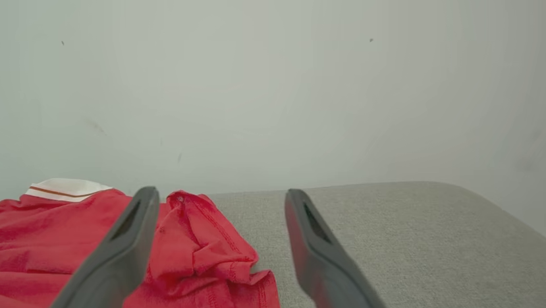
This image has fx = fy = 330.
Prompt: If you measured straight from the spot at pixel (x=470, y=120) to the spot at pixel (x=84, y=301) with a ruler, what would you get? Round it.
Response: 74 cm

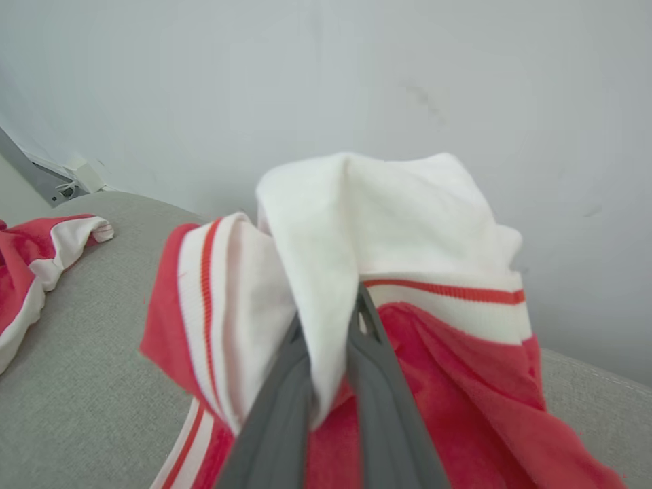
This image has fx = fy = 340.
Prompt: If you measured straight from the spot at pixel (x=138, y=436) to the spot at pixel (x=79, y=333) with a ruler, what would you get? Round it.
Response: 11 cm

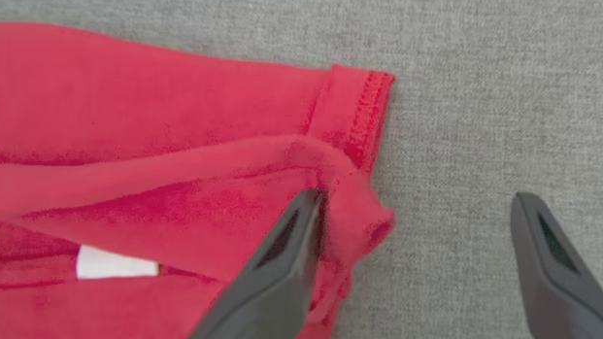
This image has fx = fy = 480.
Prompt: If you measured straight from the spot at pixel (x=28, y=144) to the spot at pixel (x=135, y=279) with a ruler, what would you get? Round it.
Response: 5 cm

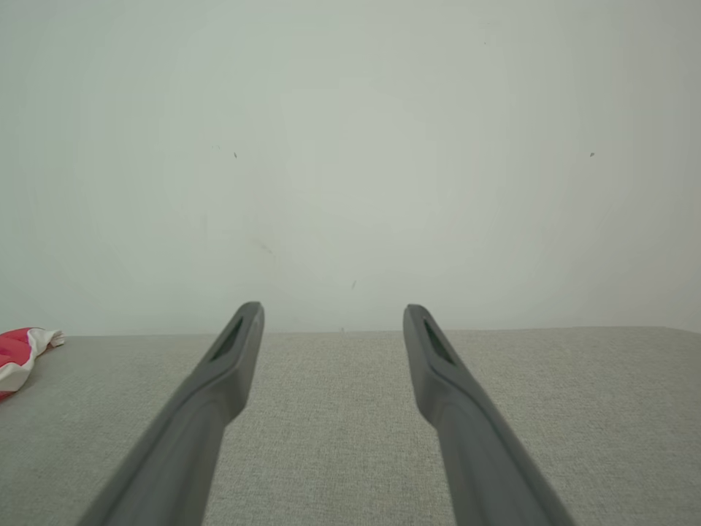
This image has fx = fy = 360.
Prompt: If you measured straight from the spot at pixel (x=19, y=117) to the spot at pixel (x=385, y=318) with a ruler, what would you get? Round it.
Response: 77 cm

